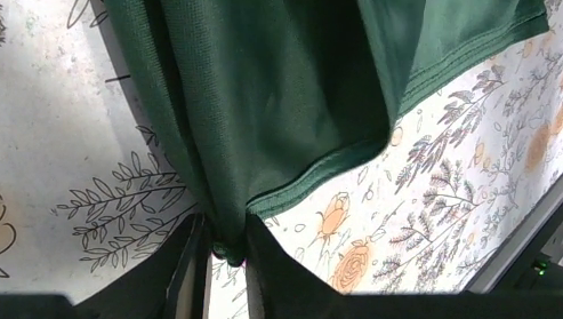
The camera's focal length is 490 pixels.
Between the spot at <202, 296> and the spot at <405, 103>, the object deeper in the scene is the spot at <405, 103>.
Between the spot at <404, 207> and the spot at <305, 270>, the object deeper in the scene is the spot at <404, 207>.
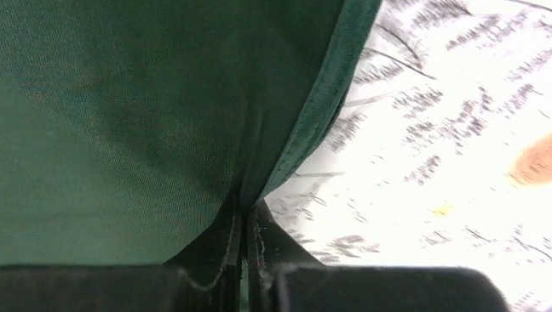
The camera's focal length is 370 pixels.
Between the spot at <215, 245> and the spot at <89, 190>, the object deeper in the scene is the spot at <89, 190>.
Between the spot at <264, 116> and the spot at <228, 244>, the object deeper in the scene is the spot at <264, 116>.
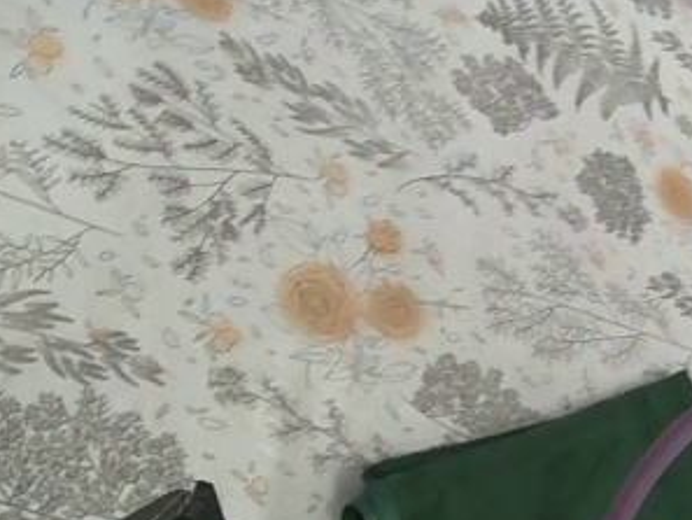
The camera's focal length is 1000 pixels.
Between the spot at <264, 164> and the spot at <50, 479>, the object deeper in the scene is the spot at <264, 164>.
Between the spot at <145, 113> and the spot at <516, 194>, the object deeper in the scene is the spot at <516, 194>.
